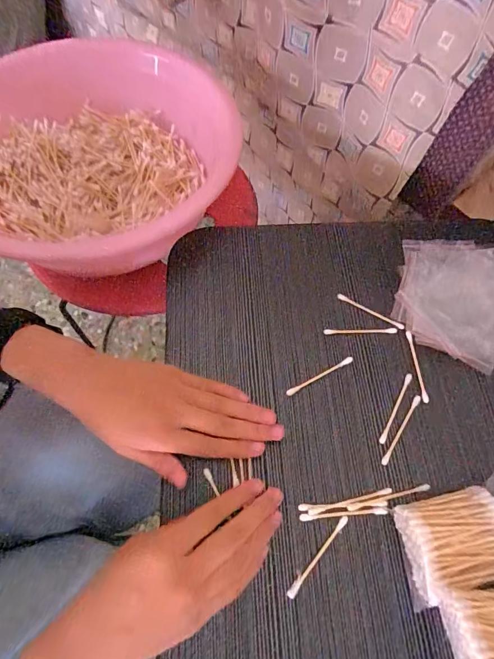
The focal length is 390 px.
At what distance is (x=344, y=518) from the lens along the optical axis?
0.30m

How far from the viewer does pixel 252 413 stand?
32.8 cm

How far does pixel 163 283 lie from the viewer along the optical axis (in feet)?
1.58

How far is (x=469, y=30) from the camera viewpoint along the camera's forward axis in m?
0.38

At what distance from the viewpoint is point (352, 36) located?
1.461 ft

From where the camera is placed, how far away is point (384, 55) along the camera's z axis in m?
0.45

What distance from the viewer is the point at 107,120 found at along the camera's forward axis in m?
0.53

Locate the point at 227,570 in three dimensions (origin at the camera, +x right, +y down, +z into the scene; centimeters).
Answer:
(-1.3, 16.2, 26.4)

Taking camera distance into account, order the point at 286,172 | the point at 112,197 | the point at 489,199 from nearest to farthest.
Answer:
the point at 112,197
the point at 489,199
the point at 286,172

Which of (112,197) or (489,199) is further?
(489,199)

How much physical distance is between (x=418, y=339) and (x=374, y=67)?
1.089 ft

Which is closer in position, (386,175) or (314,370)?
(314,370)

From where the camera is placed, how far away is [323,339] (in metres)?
0.38

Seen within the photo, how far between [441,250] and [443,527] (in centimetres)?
27.0

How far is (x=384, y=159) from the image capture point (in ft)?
1.73

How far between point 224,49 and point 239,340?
0.52m

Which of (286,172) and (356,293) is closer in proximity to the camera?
(356,293)

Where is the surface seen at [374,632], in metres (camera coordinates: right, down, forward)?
(0.092, 0.218, 0.282)

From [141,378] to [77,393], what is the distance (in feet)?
0.17

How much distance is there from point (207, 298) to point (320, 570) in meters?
0.25

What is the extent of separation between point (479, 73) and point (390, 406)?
0.35m

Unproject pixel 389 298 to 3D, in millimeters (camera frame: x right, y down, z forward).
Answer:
(141, -31, 386)

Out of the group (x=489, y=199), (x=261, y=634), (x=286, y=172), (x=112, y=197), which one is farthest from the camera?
(x=286, y=172)
